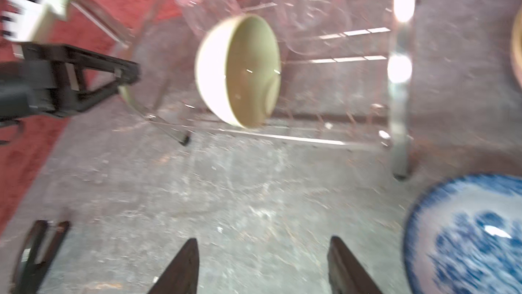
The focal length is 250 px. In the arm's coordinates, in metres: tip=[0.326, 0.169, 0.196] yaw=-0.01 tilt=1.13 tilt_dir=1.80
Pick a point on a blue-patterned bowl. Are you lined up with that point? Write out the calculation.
Blue-patterned bowl: at (509, 250)
Going straight down, the gripper lands at: (348, 277)
Error right in the picture ≈ 0.123 m
Error up in the picture ≈ 0.011 m
Picture right, in the arm's axes = (cos(yaw), sin(yaw)) = (cos(-0.01), sin(-0.01)) = (1.000, -0.010)
Picture up, in the arm's axes = (-sin(yaw), cos(yaw)) = (0.010, 1.000)
Move = error right × picture right + error up × picture up = 0.123 × (1.000, -0.010) + 0.011 × (0.010, 1.000) = (0.123, 0.010) m
Target = tip + move = (0.326, 0.169) + (0.123, 0.010) = (0.449, 0.179) m
Distance to move = √(0.123² + 0.010²) = 0.123 m
Lined up (within 0.02 m)? 0.123 ≥ 0.02, so no
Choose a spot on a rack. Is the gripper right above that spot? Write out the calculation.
Rack: at (345, 89)
Going straight down, the gripper lands at: (348, 277)
Error right in the picture ≈ 0.038 m
Error up in the picture ≈ 0.193 m
Picture right, in the arm's axes = (cos(yaw), sin(yaw)) = (cos(-0.01), sin(-0.01)) = (1.000, -0.010)
Picture up, in the arm's axes = (-sin(yaw), cos(yaw)) = (0.010, 1.000)
Move = error right × picture right + error up × picture up = 0.038 × (1.000, -0.010) + 0.193 × (0.010, 1.000) = (0.040, 0.193) m
Target = tip + move = (0.326, 0.169) + (0.040, 0.193) = (0.366, 0.362) m
Distance to move = √(0.040² + 0.193²) = 0.197 m
Lined up (within 0.02 m)? 0.197 ≥ 0.02, so no
